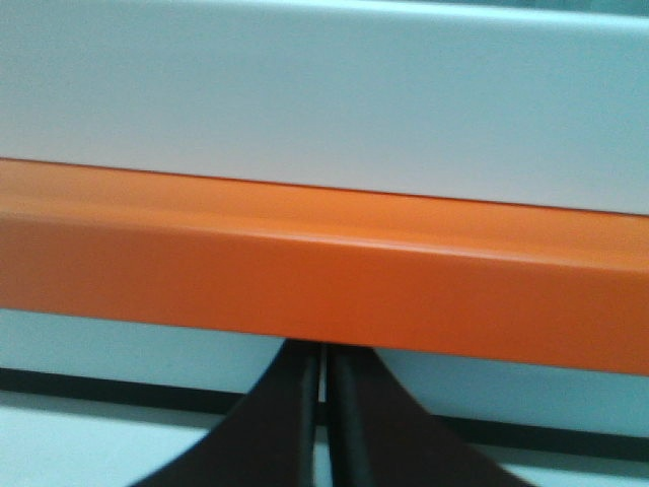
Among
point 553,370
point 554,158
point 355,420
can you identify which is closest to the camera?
point 355,420

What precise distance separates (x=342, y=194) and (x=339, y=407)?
43 mm

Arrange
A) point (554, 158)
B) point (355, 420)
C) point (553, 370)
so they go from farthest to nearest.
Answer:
point (553, 370) → point (554, 158) → point (355, 420)

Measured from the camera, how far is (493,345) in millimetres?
87

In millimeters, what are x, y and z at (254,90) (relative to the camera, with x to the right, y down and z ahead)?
(-14, -26, 97)

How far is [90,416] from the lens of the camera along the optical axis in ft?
0.470

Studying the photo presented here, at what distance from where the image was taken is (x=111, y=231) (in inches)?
3.54

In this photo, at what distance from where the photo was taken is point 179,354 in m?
0.142

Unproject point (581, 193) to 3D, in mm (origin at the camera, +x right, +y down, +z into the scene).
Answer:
(50, -7, 99)

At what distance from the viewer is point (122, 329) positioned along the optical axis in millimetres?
142

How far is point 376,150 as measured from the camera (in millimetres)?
99

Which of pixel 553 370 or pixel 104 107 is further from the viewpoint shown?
pixel 553 370

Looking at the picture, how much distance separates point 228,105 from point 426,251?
48mm

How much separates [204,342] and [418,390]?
0.061 meters

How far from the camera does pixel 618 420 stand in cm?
13.5

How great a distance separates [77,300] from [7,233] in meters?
0.017

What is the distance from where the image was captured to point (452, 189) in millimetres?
102

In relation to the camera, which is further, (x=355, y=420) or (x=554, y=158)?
(x=554, y=158)

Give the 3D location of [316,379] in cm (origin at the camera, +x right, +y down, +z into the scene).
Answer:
(-0.1, 2.8, 9.1)

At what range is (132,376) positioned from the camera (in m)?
0.145

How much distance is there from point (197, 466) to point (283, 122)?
2.50 inches

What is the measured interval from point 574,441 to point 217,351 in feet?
0.335

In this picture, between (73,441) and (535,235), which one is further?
(73,441)
